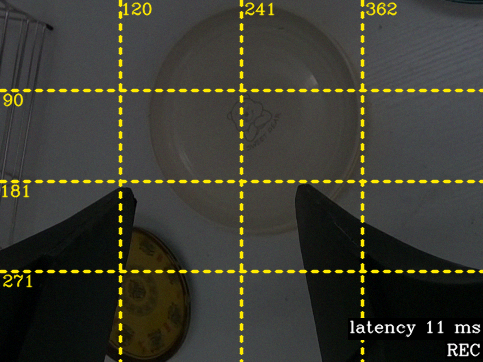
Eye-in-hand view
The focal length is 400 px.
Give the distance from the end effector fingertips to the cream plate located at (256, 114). 0.220m
